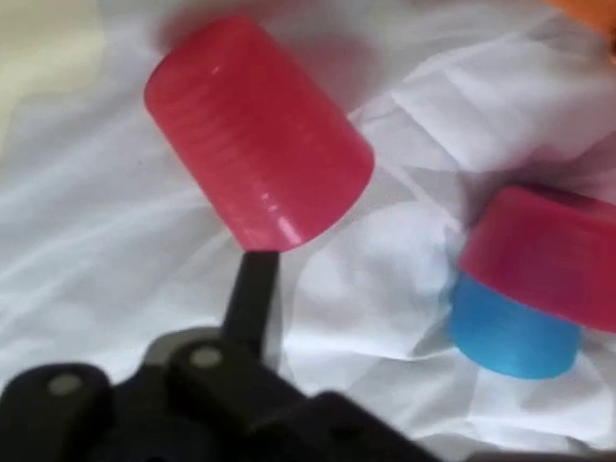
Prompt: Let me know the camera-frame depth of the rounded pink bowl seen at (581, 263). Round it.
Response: 37 cm

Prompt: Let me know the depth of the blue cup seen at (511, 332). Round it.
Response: 40 cm

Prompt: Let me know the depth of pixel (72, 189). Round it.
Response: 37 cm

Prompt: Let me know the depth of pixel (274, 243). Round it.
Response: 32 cm

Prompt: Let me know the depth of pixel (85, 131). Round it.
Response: 36 cm

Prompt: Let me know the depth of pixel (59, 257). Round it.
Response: 39 cm

